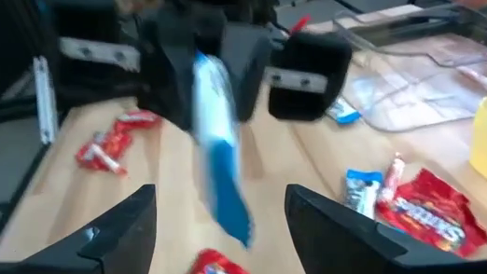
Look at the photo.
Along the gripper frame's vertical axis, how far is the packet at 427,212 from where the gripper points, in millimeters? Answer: It's 90 millimeters down in the gripper's frame.
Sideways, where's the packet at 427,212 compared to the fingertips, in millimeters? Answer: Should be 190 millimeters to the right.
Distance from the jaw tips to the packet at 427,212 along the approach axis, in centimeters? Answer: 13.3 centimeters more.
